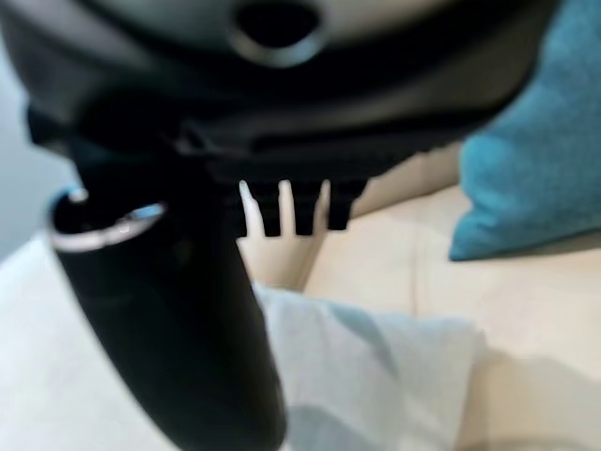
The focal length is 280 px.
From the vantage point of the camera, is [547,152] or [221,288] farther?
[547,152]

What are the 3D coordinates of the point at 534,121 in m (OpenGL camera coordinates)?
(0.188, 0.091, -0.226)

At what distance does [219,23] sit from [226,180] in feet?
0.118

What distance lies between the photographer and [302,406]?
0.147 meters

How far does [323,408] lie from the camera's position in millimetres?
147

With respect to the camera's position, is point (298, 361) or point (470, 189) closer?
point (298, 361)

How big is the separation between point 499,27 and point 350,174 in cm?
3.8

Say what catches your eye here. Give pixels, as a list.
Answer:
- teal cushion [540, 170]
- grey cushion [375, 366]

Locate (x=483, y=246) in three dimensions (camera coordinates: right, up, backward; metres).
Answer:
(0.186, -0.012, -0.288)

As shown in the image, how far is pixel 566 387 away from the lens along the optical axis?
17.6cm

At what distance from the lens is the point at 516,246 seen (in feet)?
0.885

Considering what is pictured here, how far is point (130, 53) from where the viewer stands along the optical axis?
41mm

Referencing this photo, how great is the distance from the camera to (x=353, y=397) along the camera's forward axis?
15.1 cm

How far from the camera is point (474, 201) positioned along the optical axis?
0.283 metres

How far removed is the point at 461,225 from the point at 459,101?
0.957 feet

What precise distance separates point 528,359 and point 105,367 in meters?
0.274

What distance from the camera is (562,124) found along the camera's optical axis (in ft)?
0.702

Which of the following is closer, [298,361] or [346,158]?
[346,158]
